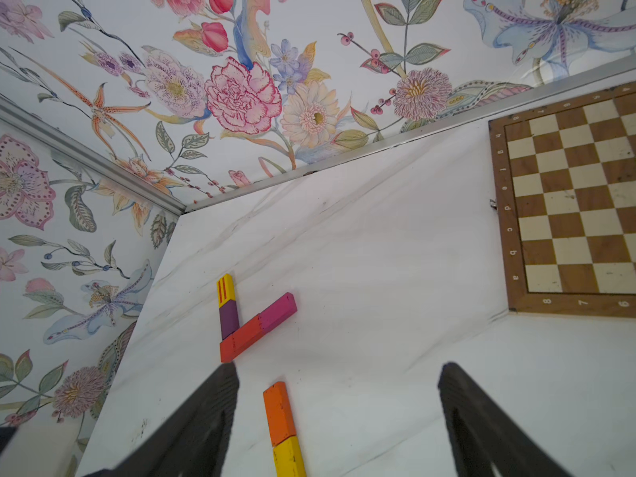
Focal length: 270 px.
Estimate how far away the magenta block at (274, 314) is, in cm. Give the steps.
Physical size ≈ 6.6 cm
Endpoints: (260, 325), (294, 300)
Apparent size = √((294 − 260)² + (325 − 300)²) = 42 px
Depth = focal length × physical size / apparent size = 270 × 6.6 / 42 = 42.4 cm
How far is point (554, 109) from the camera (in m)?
0.326
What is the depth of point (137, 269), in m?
0.701
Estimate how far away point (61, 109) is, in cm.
53.4
